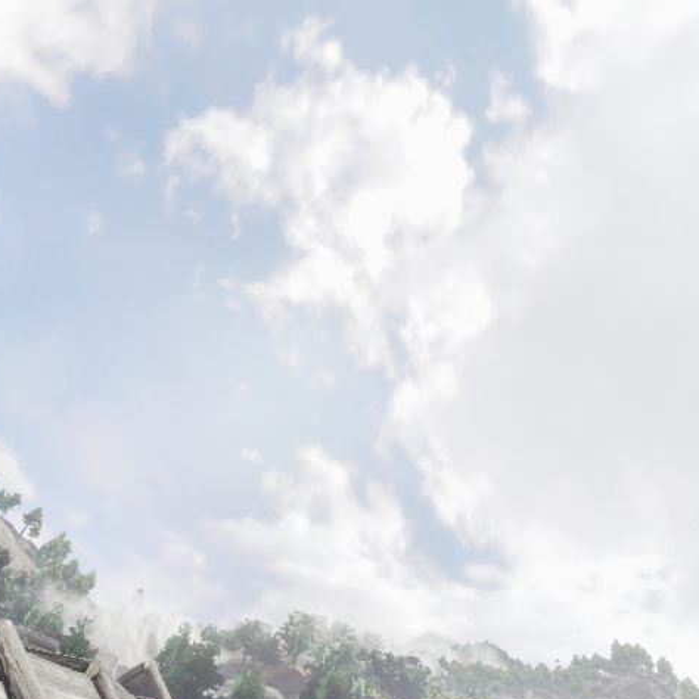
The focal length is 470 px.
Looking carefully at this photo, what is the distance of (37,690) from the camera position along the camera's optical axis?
6343mm

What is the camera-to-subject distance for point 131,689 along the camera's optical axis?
17.9 meters

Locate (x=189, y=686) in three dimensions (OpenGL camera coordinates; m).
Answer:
(-13.36, -27.51, -39.60)

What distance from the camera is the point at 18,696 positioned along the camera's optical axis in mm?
6156

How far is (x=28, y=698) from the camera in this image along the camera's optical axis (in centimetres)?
615

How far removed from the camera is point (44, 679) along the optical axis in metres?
7.43

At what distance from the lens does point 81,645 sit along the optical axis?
30328 millimetres

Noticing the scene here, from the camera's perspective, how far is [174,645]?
5807 cm

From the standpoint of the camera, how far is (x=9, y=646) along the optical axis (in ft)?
22.2

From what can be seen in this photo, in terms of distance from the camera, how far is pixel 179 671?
130 feet

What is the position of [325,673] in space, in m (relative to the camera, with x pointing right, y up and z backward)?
(-2.39, -28.49, -43.11)

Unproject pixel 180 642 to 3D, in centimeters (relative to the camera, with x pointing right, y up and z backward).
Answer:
(-2104, -3567, -5887)
